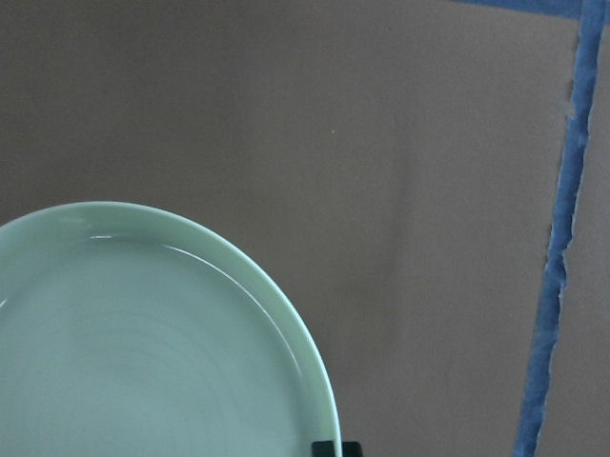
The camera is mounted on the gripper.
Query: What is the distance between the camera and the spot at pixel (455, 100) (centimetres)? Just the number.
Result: 18.9
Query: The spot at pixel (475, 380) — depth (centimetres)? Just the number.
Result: 18.4
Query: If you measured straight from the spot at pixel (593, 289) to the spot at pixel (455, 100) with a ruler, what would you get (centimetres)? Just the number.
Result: 9.8
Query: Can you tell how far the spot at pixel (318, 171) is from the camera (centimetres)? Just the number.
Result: 19.0
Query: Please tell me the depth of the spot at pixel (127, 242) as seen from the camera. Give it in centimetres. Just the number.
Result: 18.4
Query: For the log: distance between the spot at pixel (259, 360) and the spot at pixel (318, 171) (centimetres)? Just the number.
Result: 8.3
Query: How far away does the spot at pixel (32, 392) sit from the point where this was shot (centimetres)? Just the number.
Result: 18.1
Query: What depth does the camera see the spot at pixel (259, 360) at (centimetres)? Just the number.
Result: 18.1
